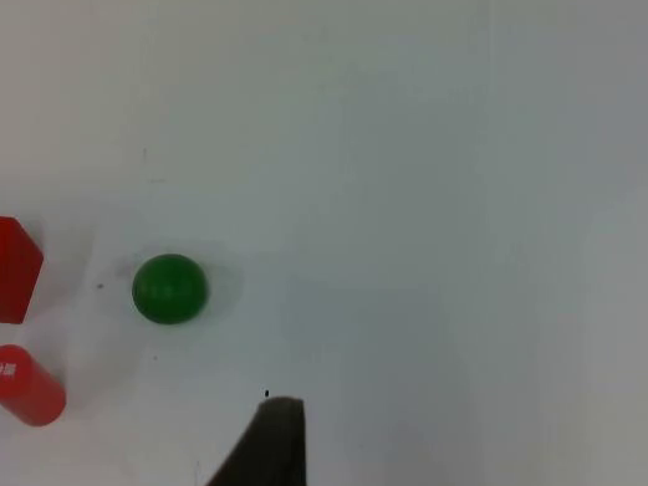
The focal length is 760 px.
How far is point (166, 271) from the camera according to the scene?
450 mm

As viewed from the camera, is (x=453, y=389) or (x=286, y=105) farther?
(x=286, y=105)

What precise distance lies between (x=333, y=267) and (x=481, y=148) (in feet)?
0.470

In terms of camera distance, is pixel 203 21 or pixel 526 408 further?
pixel 203 21

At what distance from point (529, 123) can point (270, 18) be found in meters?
0.220

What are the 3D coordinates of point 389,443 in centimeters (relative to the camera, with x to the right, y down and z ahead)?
(3.8, 11.5, 43.6)

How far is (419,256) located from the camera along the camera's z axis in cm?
49.7

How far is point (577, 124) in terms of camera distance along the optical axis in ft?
1.802

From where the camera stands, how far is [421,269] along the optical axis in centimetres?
49.2

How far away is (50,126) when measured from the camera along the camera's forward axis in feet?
1.820

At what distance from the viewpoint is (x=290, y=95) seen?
0.568 meters

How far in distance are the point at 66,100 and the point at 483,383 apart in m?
0.361

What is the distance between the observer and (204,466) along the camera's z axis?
0.431 metres

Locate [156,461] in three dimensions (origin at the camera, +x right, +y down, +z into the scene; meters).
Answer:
(-0.095, 0.124, 0.433)

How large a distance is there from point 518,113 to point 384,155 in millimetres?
106

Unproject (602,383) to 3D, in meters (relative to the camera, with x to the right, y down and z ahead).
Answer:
(0.166, 0.084, 0.452)

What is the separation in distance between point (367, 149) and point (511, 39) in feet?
0.514

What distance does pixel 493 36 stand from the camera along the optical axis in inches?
23.40

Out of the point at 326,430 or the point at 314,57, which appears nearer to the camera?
the point at 326,430

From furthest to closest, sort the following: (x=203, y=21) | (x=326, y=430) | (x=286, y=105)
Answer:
(x=203, y=21) → (x=286, y=105) → (x=326, y=430)

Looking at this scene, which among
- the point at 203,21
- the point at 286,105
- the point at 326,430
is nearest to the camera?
the point at 326,430

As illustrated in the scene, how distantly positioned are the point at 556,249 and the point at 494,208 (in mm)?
49

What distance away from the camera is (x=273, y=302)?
0.482 metres
